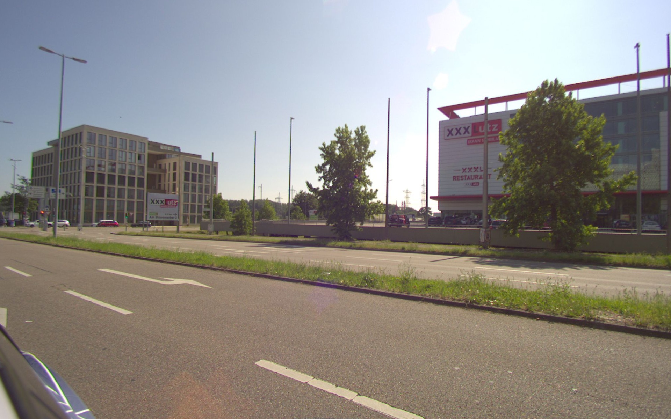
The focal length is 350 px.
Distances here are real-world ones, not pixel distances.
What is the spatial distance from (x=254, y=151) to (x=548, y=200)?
1108 inches

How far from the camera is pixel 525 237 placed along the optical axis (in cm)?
2718

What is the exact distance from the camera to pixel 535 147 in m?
21.2

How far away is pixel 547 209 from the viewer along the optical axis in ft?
64.5

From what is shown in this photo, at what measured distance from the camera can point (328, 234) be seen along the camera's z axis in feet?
126

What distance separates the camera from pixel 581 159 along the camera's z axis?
19723mm

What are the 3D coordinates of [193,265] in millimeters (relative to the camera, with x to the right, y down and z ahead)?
(-4225, 1708, 10735)

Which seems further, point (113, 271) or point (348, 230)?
point (348, 230)

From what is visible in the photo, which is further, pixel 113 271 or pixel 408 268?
pixel 408 268

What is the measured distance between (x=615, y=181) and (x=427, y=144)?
48.9 ft

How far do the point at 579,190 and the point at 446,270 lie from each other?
46.5 ft

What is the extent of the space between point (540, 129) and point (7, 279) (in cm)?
2484

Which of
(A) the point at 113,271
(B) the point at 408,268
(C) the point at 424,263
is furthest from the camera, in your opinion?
(C) the point at 424,263

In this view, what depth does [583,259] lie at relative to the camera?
52.1 feet

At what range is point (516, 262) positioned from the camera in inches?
631

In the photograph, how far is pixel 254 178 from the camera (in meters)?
38.1

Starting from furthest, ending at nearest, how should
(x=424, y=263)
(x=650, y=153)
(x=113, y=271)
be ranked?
1. (x=650, y=153)
2. (x=424, y=263)
3. (x=113, y=271)

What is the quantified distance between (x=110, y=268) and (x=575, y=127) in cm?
2403

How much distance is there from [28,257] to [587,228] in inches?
1146

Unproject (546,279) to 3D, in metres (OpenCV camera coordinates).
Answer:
(6.11, 1.97, 9.86)

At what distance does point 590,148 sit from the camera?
64.5 feet

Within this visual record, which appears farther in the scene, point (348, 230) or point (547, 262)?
point (348, 230)

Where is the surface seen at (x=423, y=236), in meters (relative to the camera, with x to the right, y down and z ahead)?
(8.59, 2.53, 31.99)
